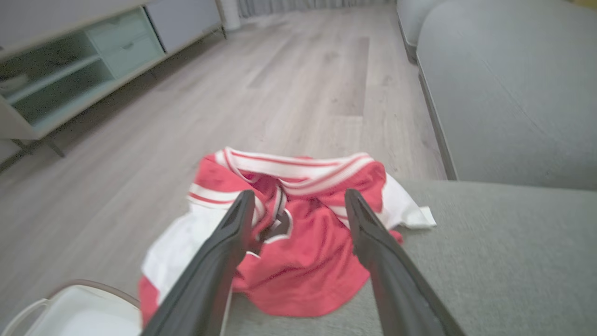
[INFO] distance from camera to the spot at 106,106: 1572 mm
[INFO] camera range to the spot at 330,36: 1993 mm
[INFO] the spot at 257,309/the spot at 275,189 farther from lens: the spot at 275,189
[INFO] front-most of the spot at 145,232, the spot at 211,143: the spot at 145,232
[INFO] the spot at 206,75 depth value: 1716 mm
